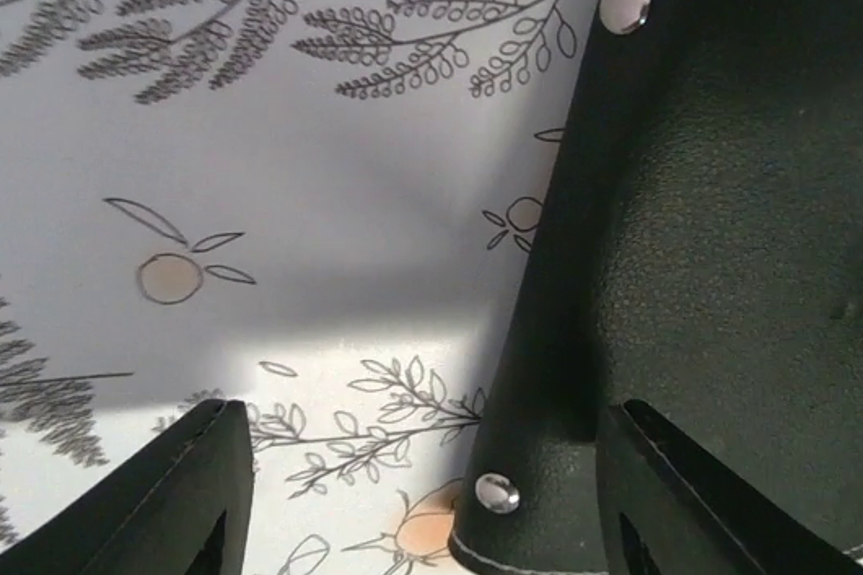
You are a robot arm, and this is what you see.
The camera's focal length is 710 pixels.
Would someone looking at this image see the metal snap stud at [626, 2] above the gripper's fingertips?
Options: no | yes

yes

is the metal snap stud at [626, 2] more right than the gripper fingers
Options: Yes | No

Yes

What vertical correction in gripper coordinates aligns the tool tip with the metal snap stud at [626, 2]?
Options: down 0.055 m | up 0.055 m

up 0.055 m

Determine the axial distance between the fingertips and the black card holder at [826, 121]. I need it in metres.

0.015 m

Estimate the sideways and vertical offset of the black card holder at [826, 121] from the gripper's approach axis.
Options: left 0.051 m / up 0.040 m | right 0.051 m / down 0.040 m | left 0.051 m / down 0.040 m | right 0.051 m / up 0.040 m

right 0.051 m / up 0.040 m

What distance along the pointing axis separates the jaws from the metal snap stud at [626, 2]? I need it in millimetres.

16 mm

